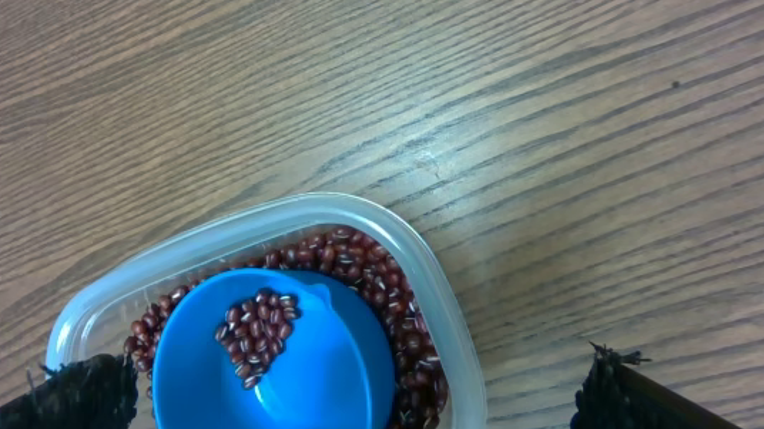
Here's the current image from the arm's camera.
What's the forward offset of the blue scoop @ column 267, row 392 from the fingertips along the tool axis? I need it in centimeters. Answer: Approximately 7.9 centimeters.
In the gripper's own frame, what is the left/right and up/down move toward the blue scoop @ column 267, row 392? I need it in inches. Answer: 1.7 inches left, 3.3 inches down.
